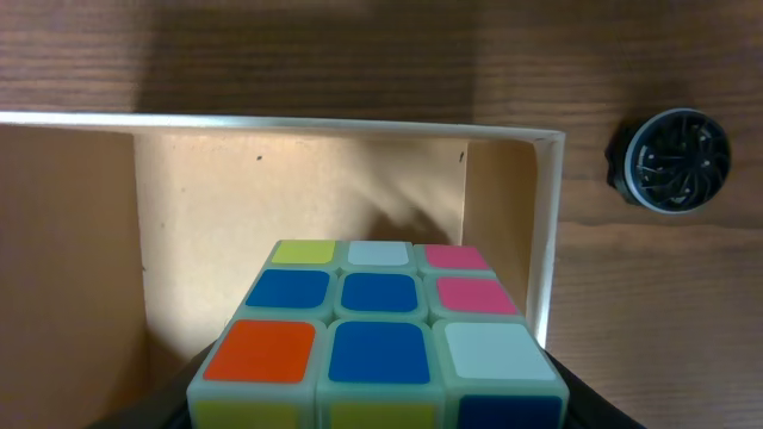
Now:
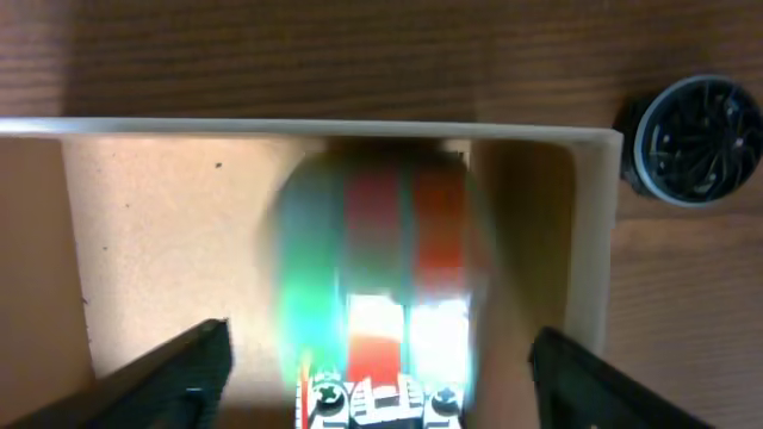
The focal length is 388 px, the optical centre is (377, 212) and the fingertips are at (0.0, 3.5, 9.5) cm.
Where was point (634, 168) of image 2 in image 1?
[624, 180]
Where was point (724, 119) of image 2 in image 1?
[696, 144]
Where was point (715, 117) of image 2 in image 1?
[691, 142]
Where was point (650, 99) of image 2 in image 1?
[640, 124]
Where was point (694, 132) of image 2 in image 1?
[674, 154]
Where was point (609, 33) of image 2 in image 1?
[611, 69]
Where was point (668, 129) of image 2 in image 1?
[653, 149]
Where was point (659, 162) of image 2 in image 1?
[644, 176]
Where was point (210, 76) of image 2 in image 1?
[260, 84]
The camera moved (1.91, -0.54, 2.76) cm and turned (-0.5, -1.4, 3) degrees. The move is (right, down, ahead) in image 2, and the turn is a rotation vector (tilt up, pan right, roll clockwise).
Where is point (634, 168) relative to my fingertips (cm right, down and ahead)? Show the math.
Match in image 1: (624, 180)
Lens distortion: small
Without the rotation = (624, 180) rotated by (0.5, 1.4, -3) degrees = (636, 163)
Shift in y = 163 - 168 = -5 px, too small to triangulate
Depth by eye ≈ 15.9 cm
Right of the camera = (x - centre x) × depth / focal length = (634 - 377) × 15.9 / 388 = 10.5 cm
Down from the camera = (y - centre y) × depth / focal length = (168 - 212) × 15.9 / 388 = -1.8 cm
Offset = (right, down, depth) - fingertips = (10.5, -1.8, 15.9) - (0.0, 3.5, 9.5) = (10.5, -5.3, 6.4) cm
Between the fingers? no
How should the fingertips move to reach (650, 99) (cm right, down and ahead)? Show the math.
Match in image 1: (640, 124)
Lens distortion: small
Without the rotation = (640, 124) rotated by (0.5, 1.4, -3) degrees = (649, 105)
Shift in y = 105 - 99 = 6 px, too small to triangulate
Depth by eye ≈ 16.0 cm
Right of the camera = (x - centre x) × depth / focal length = (650 - 377) × 16.0 / 388 = 11.3 cm
Down from the camera = (y - centre y) × depth / focal length = (99 - 212) × 16.0 / 388 = -4.7 cm
Offset = (right, down, depth) - fingertips = (11.3, -4.7, 16.0) - (0.0, 3.5, 9.5) = (11.3, -8.2, 6.5) cm
Between the fingers? no
